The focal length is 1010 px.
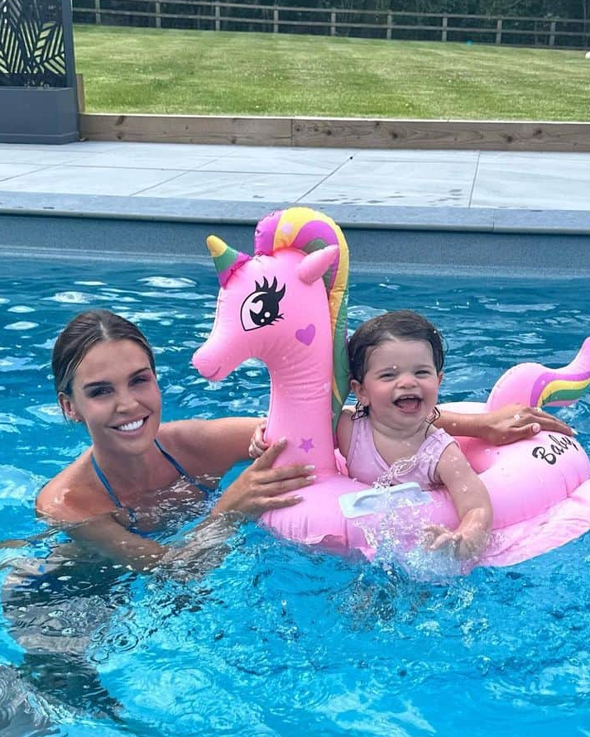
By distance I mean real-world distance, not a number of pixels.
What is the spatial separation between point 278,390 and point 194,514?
56 centimetres

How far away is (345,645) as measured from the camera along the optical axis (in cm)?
284

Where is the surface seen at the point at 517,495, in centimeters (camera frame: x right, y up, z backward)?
(68, -38, -310)

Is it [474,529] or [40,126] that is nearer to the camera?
[474,529]

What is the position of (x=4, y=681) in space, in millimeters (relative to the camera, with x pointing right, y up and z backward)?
(-752, -810, -2641)

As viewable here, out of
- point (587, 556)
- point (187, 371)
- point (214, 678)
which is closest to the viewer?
point (214, 678)

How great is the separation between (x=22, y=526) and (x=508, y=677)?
1.78 m

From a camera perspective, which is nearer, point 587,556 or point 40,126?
point 587,556

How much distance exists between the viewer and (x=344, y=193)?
7.94 metres

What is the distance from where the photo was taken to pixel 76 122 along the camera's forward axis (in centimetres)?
1120

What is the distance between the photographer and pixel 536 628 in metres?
2.92

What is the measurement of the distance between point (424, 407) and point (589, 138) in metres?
8.73

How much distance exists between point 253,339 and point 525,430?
1030 millimetres

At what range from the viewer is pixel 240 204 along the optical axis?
7.24 meters

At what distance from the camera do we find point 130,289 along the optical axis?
634 centimetres

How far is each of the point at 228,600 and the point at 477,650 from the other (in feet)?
2.40

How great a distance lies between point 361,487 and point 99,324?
0.94 m

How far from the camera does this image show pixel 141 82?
14.8 metres

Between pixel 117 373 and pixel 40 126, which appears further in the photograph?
pixel 40 126

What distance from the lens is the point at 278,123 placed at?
11112 mm

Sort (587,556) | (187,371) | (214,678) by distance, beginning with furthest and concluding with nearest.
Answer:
(187,371)
(587,556)
(214,678)

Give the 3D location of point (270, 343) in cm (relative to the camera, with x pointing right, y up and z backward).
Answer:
(-7, 7, -294)

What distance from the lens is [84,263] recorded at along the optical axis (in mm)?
6884
